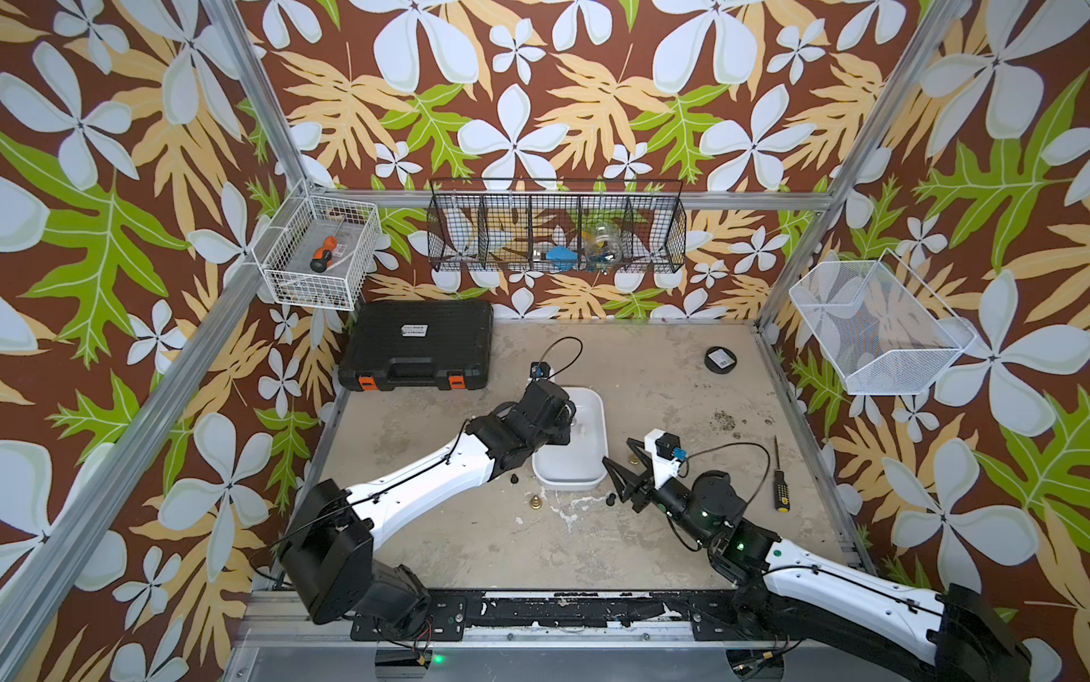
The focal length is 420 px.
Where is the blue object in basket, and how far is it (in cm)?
(561, 257), 95.9 cm
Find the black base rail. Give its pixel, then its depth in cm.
(708, 616), 75.8 cm
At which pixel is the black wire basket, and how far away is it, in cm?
(513, 224), 101.0 cm
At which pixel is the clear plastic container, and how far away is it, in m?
(603, 245), 1.000 m
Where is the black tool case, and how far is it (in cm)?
(387, 344), 110.7 cm
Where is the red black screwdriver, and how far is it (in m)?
(322, 257), 0.809 m
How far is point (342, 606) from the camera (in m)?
0.444
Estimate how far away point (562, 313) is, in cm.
125.7
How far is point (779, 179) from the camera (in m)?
0.939
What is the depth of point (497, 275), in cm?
114.7
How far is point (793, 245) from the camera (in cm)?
106.9
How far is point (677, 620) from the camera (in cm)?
76.5
